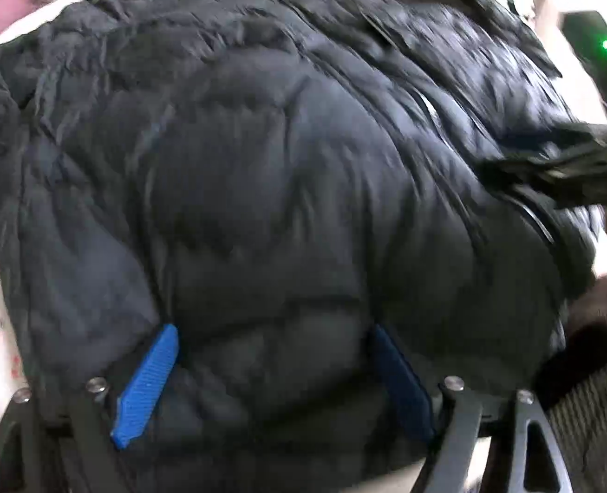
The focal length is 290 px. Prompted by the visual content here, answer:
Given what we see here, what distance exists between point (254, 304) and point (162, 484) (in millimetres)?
91

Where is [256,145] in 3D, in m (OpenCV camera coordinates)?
(-0.023, -0.052, 0.138)

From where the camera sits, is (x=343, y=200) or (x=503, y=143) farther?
(x=503, y=143)

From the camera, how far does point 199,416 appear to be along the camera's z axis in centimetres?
9.3

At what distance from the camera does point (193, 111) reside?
5.81 inches

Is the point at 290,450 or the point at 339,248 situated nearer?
the point at 290,450

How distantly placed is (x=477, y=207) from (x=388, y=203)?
0.192 feet

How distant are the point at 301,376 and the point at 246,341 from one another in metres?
0.026

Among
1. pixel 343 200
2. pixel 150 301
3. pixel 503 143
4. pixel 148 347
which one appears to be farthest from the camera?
pixel 503 143

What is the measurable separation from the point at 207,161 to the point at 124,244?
0.193ft

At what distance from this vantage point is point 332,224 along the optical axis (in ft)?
0.426

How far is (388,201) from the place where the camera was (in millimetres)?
141

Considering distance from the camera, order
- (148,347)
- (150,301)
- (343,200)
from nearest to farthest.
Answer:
(148,347) < (150,301) < (343,200)

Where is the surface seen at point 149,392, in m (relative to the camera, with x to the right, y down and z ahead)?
(-0.049, 0.048, 0.074)

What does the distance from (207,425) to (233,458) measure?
18 millimetres

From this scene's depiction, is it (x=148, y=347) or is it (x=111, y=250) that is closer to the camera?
(x=148, y=347)

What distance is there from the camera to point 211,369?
0.103 m

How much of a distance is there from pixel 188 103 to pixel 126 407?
165mm

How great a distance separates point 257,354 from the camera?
106mm

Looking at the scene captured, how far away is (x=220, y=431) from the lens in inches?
3.65

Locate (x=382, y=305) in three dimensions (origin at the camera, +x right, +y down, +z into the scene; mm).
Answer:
(36, 26, 123)

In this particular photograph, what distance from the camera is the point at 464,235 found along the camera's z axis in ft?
0.445

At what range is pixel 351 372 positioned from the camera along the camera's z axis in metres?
0.107
